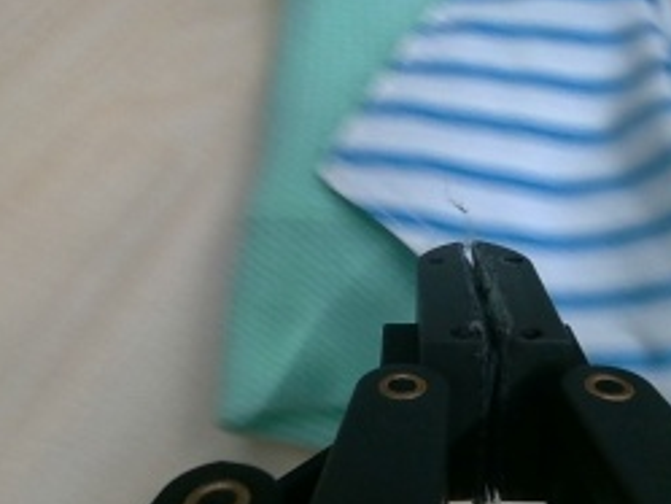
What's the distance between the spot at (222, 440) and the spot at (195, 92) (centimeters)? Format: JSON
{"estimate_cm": 9.6}

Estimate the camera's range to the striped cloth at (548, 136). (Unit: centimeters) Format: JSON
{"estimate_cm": 16.2}

